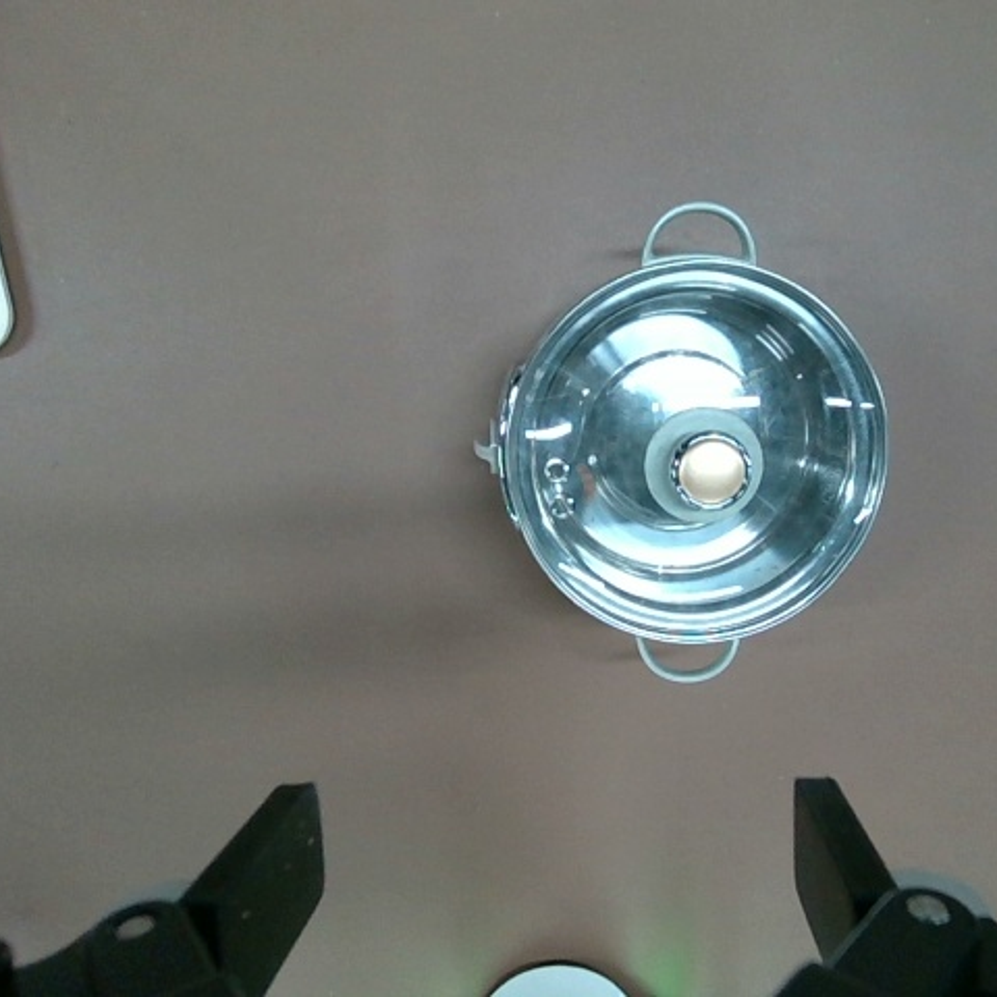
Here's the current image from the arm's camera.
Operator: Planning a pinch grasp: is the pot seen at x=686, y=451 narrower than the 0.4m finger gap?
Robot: Yes
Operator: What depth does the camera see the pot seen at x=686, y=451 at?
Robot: About 0.463m
